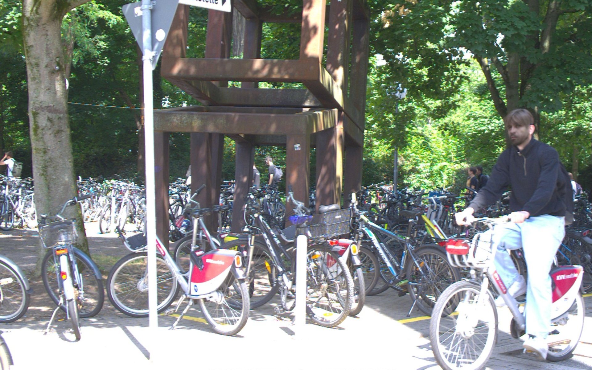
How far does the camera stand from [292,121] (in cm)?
1359

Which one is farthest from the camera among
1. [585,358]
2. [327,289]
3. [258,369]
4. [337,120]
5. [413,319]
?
[337,120]

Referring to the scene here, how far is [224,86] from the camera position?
16214mm

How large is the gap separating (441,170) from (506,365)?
98.2 ft

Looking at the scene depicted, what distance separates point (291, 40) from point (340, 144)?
16.2 feet

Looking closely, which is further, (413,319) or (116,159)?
(116,159)

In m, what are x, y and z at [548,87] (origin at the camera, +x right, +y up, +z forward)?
(3.46, 1.26, 14.34)

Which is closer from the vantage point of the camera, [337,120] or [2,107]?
[337,120]

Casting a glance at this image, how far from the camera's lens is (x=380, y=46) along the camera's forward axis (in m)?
21.6

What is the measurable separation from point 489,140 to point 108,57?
14.3 metres

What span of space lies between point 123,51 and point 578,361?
34746 millimetres

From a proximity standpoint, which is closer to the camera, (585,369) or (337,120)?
(585,369)

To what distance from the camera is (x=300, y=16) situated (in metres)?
18.2

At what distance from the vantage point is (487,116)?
36625 mm

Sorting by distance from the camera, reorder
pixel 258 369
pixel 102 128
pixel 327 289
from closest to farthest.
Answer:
pixel 258 369 < pixel 327 289 < pixel 102 128

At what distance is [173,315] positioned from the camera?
29.4 ft

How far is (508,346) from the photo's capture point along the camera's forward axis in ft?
26.7

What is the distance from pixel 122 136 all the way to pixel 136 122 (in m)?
5.54

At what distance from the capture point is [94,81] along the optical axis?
1574 inches

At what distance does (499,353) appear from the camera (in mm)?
8235

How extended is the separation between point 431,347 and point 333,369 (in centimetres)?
134

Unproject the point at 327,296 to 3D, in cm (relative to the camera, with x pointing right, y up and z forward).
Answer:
(29, -99, 911)

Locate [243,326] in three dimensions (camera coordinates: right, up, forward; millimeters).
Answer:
(-402, -1153, 8409)
